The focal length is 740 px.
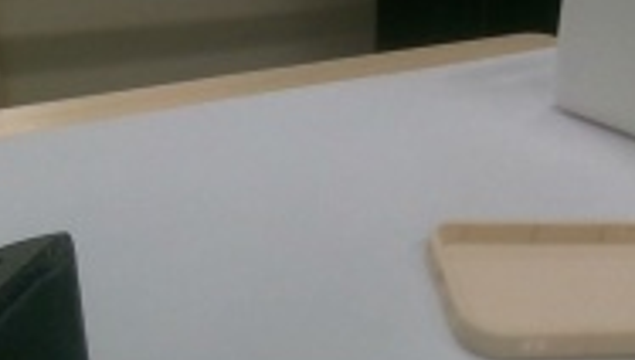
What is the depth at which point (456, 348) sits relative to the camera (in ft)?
0.83

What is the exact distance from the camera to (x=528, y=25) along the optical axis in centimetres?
143.1

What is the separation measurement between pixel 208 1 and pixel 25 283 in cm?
165.1

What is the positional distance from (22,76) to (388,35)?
73.2 centimetres

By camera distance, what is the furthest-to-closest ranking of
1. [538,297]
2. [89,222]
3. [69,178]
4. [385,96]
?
[385,96]
[69,178]
[89,222]
[538,297]

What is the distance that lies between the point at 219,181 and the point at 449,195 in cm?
11.2

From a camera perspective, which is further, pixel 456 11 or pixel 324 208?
pixel 456 11

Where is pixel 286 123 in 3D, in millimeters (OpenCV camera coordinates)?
(-17, -32, 427)

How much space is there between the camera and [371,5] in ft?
6.36

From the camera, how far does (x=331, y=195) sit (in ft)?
1.16

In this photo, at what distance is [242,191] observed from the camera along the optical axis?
0.35 meters

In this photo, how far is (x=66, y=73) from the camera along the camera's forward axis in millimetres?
1539

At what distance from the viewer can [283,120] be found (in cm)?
43.0

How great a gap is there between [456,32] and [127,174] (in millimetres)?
1261

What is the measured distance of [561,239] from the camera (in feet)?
1.04

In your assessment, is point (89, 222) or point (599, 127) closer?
point (89, 222)

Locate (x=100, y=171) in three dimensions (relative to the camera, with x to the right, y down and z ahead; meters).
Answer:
(-0.103, -0.004, 0.358)

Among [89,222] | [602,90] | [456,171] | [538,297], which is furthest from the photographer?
[602,90]

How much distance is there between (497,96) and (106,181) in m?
0.27

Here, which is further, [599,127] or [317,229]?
[599,127]

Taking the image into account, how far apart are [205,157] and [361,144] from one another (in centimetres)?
8.6

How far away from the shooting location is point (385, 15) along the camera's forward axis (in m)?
1.50

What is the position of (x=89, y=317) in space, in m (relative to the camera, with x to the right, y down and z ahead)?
(-0.079, 0.048, 0.260)
